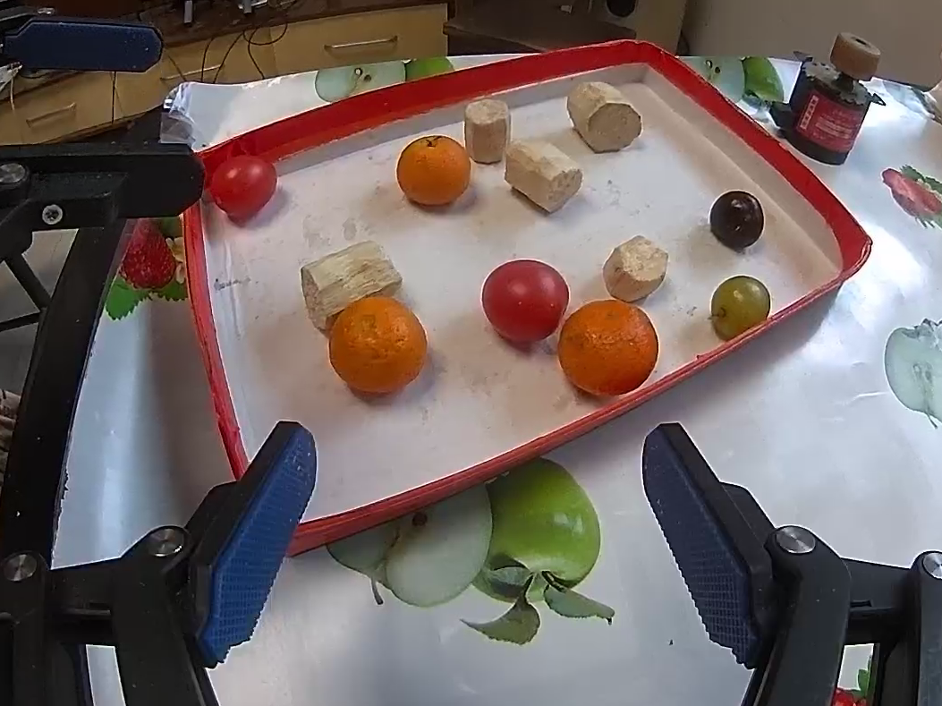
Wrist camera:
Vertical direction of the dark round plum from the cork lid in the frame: down
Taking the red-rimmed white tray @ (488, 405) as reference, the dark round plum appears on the right side in the photo.
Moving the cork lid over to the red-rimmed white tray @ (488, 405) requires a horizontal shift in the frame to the left.
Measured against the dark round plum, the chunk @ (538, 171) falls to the left in the image.
